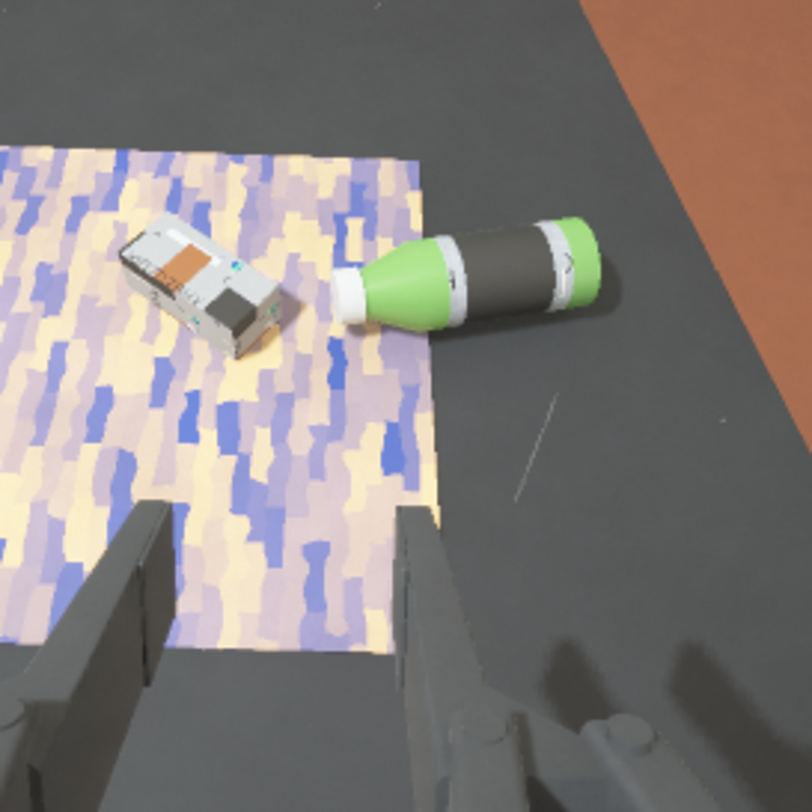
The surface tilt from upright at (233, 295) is 90 degrees.
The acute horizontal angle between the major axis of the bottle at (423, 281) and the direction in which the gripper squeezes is 13 degrees.
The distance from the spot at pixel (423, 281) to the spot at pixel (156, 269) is 5.5 inches.
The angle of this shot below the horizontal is 61 degrees.
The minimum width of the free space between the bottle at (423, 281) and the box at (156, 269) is 1.1 inches.
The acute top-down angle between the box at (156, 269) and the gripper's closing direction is 36 degrees.
